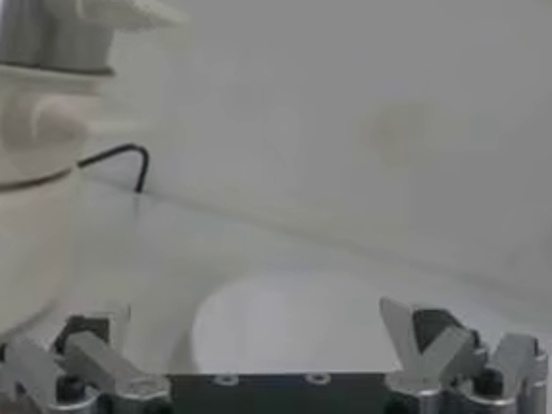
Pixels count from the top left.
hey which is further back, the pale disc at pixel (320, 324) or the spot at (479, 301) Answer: Farther: the spot at (479, 301)
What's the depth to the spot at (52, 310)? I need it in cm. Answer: Around 38.7 centimetres.
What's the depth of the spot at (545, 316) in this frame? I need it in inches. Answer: Around 25.4 inches.
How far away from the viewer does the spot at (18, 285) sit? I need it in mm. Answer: 325 millimetres.
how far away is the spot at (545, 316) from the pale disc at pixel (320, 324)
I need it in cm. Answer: Best guess: 30.7 centimetres.
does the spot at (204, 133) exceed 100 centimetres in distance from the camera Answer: nope
